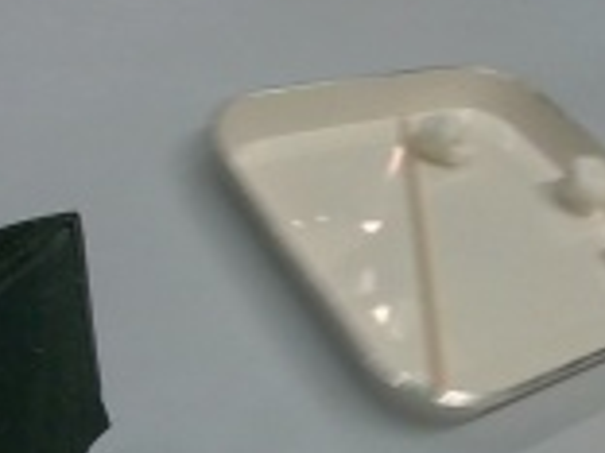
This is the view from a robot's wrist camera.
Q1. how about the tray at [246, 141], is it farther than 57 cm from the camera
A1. Nope.

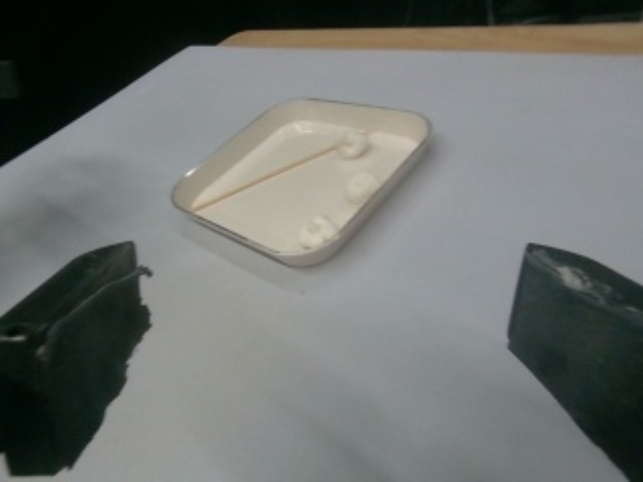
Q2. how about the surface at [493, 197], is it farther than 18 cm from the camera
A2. Yep.

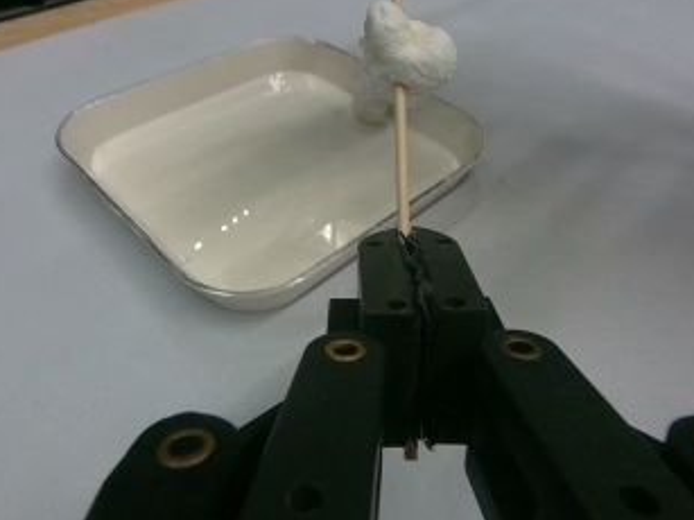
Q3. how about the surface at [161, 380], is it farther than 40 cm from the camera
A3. Nope.

